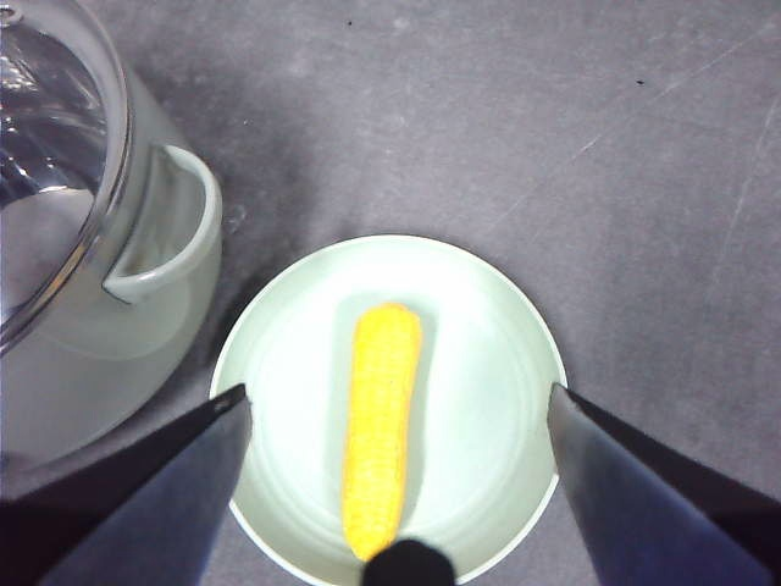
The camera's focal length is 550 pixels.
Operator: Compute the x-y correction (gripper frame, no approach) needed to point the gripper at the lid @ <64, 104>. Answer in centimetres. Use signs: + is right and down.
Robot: (-19.8, -5.7)
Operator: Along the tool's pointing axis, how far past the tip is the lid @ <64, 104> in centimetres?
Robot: 23.0
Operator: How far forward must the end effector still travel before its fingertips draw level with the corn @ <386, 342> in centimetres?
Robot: 15.9
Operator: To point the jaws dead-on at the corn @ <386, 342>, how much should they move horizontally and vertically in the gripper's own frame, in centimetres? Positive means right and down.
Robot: (-0.7, 6.5)
